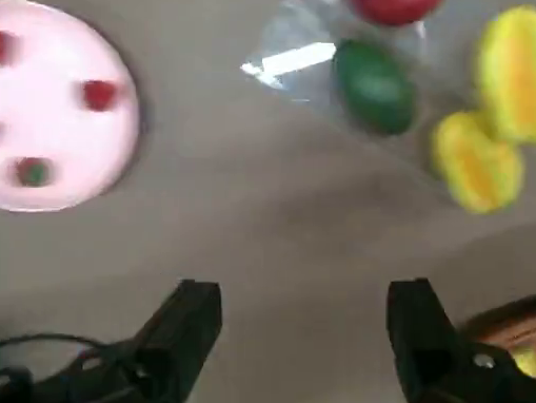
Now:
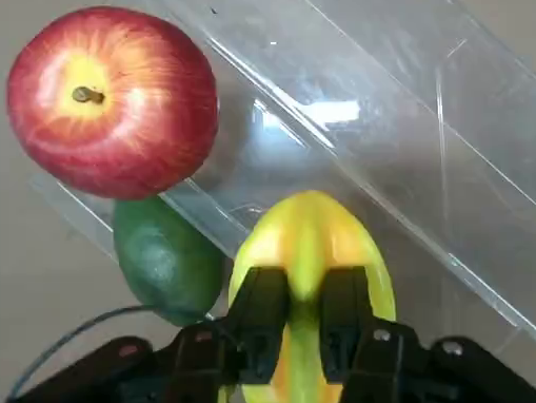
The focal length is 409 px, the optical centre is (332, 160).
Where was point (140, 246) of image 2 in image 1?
[373, 79]
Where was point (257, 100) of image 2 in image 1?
out of view
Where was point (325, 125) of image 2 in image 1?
out of view
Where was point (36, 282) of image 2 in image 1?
[249, 152]
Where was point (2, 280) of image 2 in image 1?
[224, 156]
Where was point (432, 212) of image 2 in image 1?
hidden
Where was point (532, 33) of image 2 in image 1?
out of view
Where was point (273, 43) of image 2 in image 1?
out of view
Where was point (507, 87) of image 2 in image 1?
out of view
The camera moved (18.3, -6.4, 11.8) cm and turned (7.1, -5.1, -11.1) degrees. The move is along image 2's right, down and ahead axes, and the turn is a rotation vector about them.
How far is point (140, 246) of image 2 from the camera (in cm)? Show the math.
Match in image 1: (373, 79)
Lens distortion: small
Corrected for the turn = (373, 79) rotated by (-7.1, 5.1, 11.1) degrees = (419, 142)
Parallax in x = 419 - 140 = 279 px
Pixels from centre = 419 - 332 = 87 px
Depth = (focal length * move right - pixels from centre * move ahead) / parallax = (409 * 18.3 - 87 * 11.8) / 279 = (7484.7 - 1026.6) / 279 = 6458.1 / 279 = 23.1 cm
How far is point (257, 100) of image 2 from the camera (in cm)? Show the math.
Match in image 1: out of view, so can't triangulate
Depth by eye: about 30.7 cm
